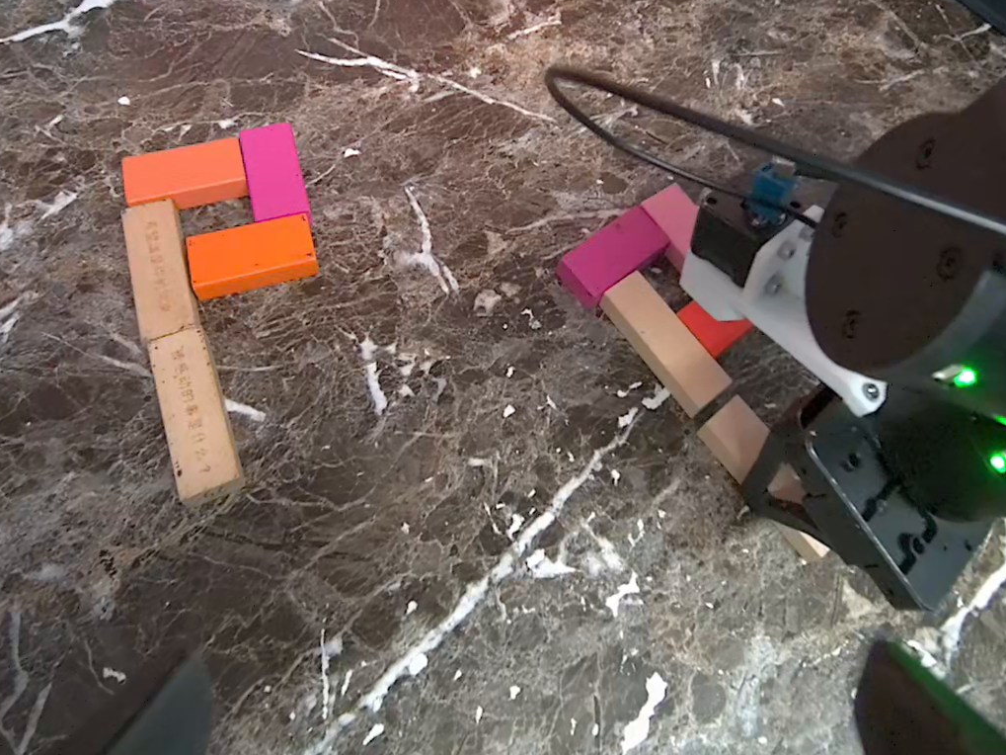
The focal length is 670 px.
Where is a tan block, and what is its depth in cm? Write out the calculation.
Position in the image: (203, 454)
Opposite edges: (172, 334), (213, 496)
Apparent size = √((213 − 172)² + (496 − 334)²) = 167 px
Real size ≈ 7.6 cm
Distance = focal length × real size ÷ apparent size = 670 × 7.6 ÷ 167 = 30.5 cm
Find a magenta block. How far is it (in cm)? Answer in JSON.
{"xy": [270, 153], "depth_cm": 37.0}
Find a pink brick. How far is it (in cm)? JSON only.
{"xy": [671, 207], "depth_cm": 38.7}
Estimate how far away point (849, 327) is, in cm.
15.7
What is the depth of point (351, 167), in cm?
39.1
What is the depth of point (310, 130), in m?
0.399
